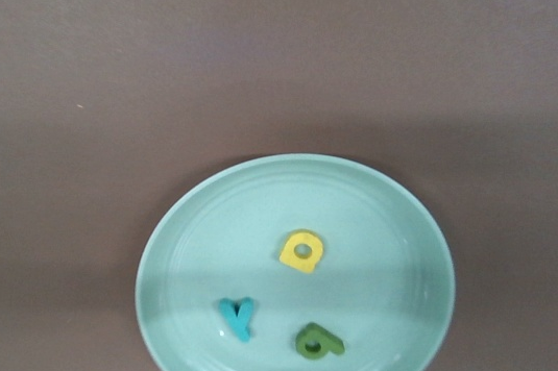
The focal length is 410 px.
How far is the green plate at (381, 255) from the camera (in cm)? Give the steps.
Actual span ~ 19.7 cm
Opposite edges: (136, 291), (455, 291)
Span in pixels = 455 - 136 = 319 px
Depth = focal length * actual span / span in pixels = 410 * 19.7 / 319 = 25.3 cm
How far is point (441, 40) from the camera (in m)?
0.21
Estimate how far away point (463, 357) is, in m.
0.29
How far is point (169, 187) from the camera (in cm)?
25.3
